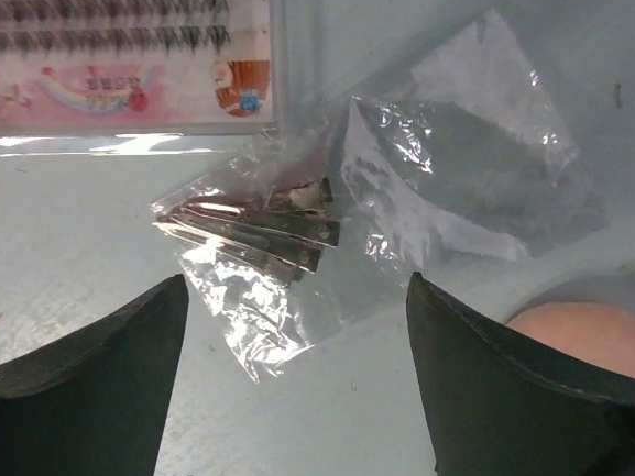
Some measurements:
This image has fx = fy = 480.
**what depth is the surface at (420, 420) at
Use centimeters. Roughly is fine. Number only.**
18

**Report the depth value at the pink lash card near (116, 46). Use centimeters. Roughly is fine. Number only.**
15

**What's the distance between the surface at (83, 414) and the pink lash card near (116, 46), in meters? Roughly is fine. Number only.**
0.12

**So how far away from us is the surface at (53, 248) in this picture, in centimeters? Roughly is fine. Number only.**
17

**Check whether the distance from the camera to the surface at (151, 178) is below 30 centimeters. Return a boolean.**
true

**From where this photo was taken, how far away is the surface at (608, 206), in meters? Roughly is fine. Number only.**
0.15

